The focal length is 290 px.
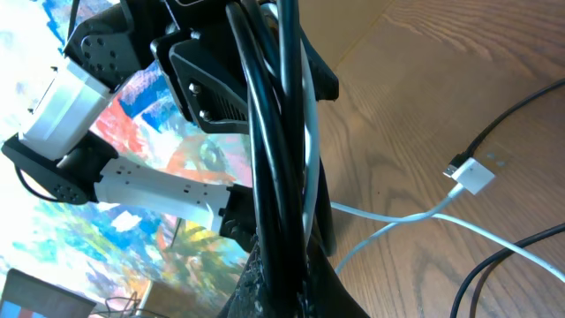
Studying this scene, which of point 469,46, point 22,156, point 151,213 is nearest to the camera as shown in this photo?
point 22,156

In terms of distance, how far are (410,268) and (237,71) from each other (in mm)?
296

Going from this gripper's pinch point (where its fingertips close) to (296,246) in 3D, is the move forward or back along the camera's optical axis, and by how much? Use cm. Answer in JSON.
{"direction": "back", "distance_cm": 3.1}

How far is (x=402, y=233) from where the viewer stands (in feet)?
1.20

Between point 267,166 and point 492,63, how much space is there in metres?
0.46

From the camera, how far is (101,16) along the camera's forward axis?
0.845 ft

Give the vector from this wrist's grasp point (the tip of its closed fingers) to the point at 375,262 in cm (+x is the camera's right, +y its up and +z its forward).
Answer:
(12.6, -10.4, 28.1)

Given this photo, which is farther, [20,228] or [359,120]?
[20,228]

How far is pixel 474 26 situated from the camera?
0.46m

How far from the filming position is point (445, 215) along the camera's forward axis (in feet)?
1.05

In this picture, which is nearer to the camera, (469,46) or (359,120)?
(469,46)

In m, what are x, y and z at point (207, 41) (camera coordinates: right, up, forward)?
(-0.046, 0.074, 0.182)

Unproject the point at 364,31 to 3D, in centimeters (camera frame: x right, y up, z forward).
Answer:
(25.3, 38.0, 85.8)

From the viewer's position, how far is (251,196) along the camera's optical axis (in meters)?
0.49

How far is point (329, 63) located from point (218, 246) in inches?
38.61

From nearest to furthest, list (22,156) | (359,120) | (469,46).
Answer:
(22,156)
(469,46)
(359,120)

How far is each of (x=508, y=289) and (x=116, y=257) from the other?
1.59 meters

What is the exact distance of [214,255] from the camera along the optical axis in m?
1.41

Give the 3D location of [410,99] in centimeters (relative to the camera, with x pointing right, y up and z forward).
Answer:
(22.8, 10.1, 49.6)

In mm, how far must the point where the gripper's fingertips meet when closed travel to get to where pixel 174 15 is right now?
175

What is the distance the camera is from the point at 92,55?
0.883 feet

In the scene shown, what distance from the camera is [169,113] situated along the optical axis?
101.3 cm

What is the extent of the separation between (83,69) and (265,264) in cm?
31.4

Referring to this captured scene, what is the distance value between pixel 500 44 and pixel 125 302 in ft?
6.19

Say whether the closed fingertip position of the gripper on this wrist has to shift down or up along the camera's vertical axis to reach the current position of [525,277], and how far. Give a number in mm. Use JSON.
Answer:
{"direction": "down", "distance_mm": 65}

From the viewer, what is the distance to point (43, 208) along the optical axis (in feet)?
4.10

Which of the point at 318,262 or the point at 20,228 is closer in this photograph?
the point at 318,262
